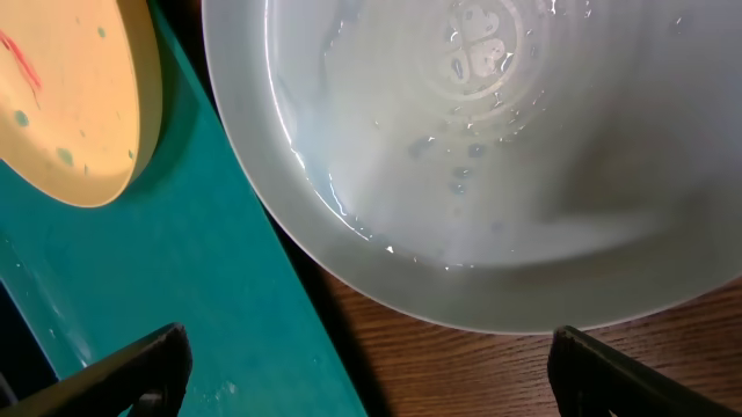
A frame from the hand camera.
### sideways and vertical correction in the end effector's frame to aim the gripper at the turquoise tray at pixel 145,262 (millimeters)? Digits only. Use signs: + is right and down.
(-140, 58)

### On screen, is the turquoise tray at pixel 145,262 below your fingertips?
no

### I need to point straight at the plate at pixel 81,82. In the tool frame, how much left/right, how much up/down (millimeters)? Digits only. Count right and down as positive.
(-155, -49)

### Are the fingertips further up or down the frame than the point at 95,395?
up

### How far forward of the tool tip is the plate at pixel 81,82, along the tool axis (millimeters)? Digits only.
137

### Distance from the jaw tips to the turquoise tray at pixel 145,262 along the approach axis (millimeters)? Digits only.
126

